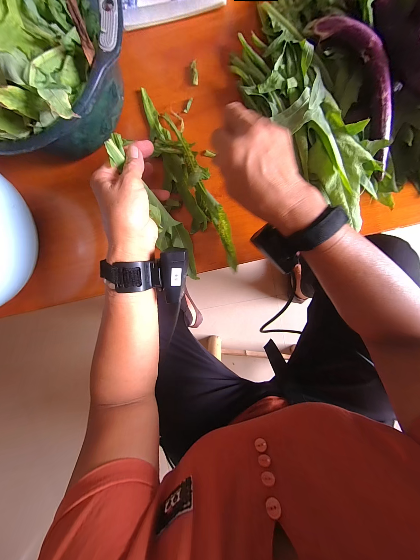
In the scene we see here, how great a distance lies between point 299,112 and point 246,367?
2.630ft

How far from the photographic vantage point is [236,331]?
78.9 centimetres

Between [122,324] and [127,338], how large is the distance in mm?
19

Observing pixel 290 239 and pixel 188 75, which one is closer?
pixel 290 239

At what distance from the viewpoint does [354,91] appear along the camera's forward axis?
0.257 metres

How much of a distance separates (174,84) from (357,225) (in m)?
0.354

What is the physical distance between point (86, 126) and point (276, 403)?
50.8 cm

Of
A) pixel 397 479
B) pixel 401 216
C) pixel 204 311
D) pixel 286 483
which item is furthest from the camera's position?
pixel 204 311

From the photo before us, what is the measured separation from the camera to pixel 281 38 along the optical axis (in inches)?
10.44

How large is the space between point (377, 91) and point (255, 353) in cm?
69.5

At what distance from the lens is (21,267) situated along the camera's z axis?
12.05 inches

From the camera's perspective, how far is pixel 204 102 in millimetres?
304

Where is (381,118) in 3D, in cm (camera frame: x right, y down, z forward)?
(21.6, -20.4, 24.5)

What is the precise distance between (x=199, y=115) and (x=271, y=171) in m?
0.199

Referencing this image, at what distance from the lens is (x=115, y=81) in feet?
0.882

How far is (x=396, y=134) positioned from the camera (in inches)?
10.62

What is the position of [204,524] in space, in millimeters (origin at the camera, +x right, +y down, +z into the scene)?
(-4, 202, 160)

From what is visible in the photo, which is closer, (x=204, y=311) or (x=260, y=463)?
(x=260, y=463)

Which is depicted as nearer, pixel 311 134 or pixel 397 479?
pixel 397 479

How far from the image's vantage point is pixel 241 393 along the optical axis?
0.369 meters

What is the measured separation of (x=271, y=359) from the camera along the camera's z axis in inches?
16.98

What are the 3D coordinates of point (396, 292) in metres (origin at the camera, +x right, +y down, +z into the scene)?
(0.203, 0.014, 0.211)

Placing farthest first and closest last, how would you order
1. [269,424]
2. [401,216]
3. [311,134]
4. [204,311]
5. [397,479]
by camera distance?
[204,311] → [401,216] → [311,134] → [269,424] → [397,479]
